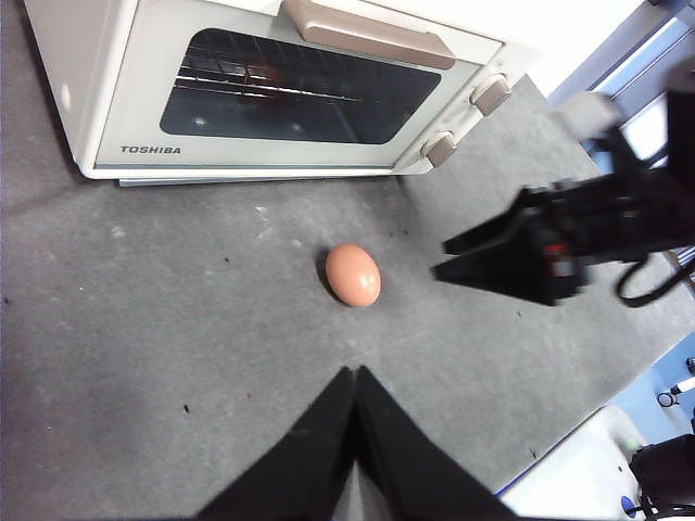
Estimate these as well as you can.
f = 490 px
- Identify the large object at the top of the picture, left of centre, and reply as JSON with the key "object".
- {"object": "toaster oven"}
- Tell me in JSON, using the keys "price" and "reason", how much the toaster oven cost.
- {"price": null, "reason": "The photo doesn't show what it cost, so I can't tell."}
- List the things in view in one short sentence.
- A white Toshiba toaster oven and a brown egg are on a dark grey surface, with black robot gripper parts in view.
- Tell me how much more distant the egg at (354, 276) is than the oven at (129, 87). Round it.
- Roughly 5 inches
